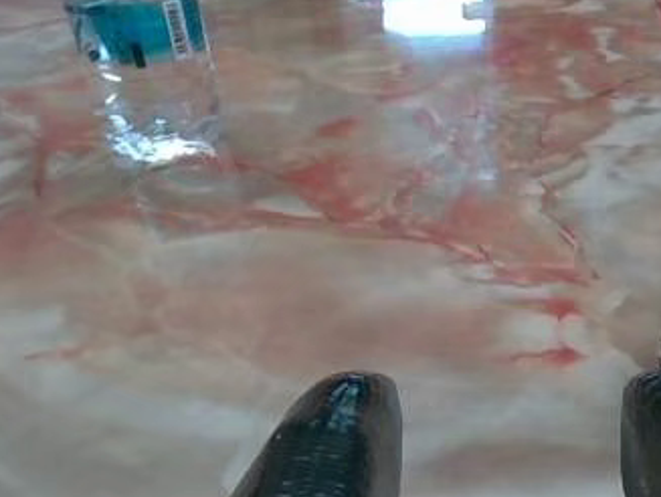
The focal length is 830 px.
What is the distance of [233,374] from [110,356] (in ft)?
0.131

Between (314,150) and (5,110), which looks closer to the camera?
(314,150)

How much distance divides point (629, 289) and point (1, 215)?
0.802 ft

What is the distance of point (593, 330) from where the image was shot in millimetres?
219

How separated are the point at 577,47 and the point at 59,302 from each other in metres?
0.330

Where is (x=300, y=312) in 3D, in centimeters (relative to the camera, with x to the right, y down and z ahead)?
(-0.9, 1.9, 24.8)

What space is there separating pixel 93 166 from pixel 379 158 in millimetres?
126

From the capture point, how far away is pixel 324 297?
0.254m

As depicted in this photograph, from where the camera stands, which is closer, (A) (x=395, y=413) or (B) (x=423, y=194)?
(A) (x=395, y=413)

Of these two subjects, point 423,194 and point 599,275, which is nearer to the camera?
point 599,275

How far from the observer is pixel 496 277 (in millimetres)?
252

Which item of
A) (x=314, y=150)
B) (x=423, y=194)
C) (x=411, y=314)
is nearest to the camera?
(x=411, y=314)

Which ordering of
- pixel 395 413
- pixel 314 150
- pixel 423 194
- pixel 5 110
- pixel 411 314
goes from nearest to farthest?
pixel 395 413, pixel 411 314, pixel 423 194, pixel 314 150, pixel 5 110

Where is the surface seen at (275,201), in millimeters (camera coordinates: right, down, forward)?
(-20, -18, 324)

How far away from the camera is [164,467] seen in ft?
0.638

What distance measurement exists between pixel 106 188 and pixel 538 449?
0.235m

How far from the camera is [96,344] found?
24.7 cm

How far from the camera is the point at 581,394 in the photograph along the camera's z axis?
0.195m

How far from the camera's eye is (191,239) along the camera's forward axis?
304mm

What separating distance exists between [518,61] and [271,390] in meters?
0.305

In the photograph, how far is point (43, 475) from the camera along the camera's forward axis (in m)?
0.199

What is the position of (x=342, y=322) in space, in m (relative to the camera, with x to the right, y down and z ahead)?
(0.004, 0.022, 0.241)

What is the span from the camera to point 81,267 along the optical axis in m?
0.295
